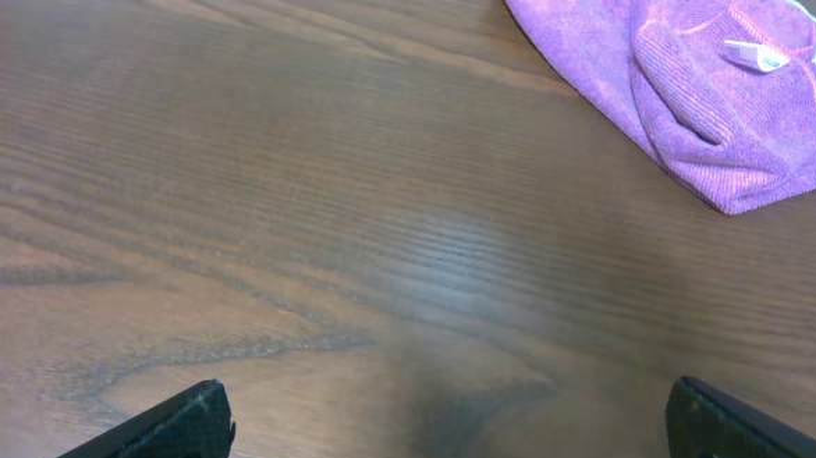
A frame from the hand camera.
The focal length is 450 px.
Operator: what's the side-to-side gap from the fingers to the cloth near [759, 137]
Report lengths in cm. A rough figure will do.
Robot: 17cm right
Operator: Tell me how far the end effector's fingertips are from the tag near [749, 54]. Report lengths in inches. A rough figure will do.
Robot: 11in
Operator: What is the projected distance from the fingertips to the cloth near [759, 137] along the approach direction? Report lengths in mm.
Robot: 175mm
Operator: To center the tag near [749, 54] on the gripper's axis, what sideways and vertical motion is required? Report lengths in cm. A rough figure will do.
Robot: 18cm right, 7cm up
